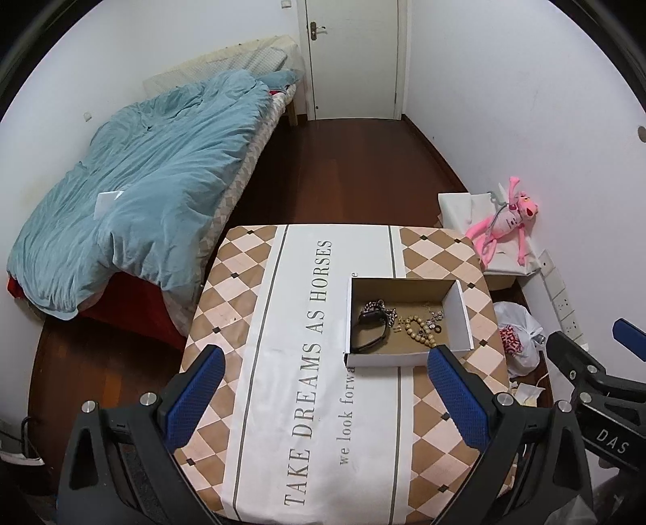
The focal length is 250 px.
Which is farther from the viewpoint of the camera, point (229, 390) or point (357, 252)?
point (357, 252)

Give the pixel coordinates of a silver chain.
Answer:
[392,317]

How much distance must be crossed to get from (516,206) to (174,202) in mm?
1085

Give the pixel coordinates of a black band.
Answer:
(370, 329)

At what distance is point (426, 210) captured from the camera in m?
1.25

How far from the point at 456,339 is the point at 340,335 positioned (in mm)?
188

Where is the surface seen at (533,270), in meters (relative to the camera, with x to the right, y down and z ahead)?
(0.809, -0.015, 0.706)

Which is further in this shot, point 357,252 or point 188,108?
point 188,108

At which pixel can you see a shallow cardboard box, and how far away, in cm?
[458, 313], 33.9 cm

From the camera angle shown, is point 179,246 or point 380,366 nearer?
point 380,366

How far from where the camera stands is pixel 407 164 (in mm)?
1532

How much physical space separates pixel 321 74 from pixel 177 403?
2480 mm

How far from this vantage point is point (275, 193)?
1381 millimetres

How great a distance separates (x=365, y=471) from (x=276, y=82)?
200.9cm

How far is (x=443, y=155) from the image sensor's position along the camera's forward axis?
1.43 meters

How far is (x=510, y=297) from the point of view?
82.6 centimetres

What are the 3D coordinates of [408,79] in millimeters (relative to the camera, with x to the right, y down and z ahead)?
(780, -1787, 1660)

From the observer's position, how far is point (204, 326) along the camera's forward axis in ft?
1.34

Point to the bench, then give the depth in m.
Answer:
(259,307), 0.429 m

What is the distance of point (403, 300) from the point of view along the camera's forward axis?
0.41 meters

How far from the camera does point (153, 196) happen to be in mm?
418
